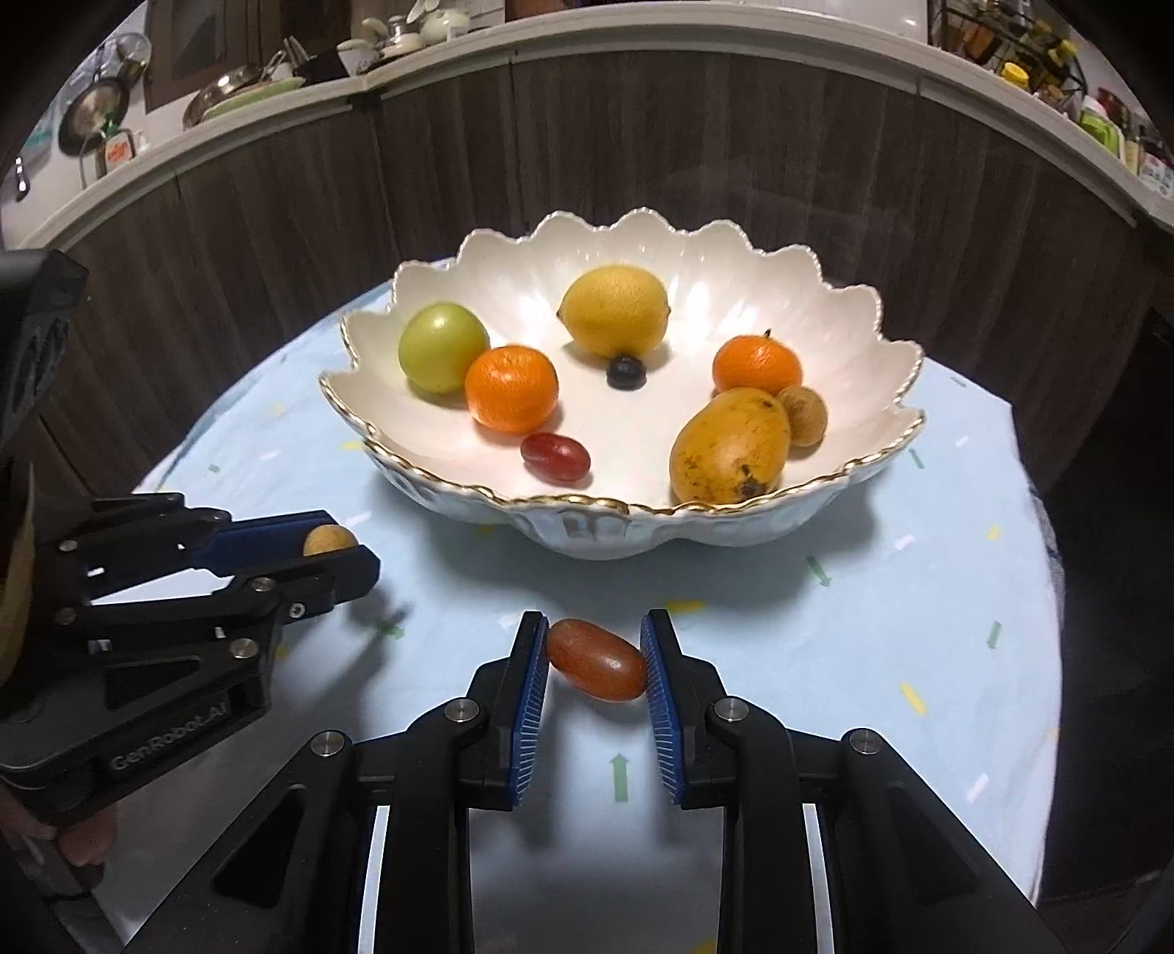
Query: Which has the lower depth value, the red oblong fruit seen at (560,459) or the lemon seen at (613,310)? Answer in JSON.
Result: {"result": "red oblong fruit"}
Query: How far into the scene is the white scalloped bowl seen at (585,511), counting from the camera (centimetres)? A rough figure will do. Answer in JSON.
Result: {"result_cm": 11}
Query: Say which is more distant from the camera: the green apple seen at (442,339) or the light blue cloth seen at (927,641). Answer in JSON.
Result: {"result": "green apple"}
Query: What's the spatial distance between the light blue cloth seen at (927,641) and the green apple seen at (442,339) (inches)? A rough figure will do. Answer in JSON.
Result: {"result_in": 10}
